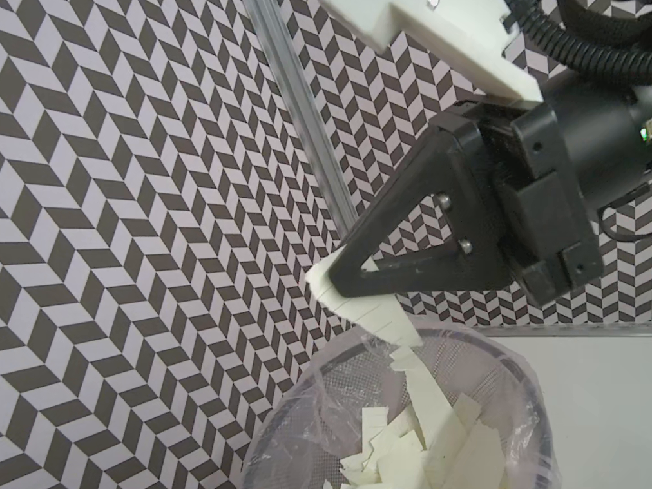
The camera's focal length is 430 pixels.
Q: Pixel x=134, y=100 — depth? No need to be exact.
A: 47 cm
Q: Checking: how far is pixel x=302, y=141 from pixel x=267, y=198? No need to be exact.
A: 12 cm
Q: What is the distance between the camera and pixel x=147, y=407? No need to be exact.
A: 45 cm
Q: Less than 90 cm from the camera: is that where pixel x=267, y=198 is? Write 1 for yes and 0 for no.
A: 1
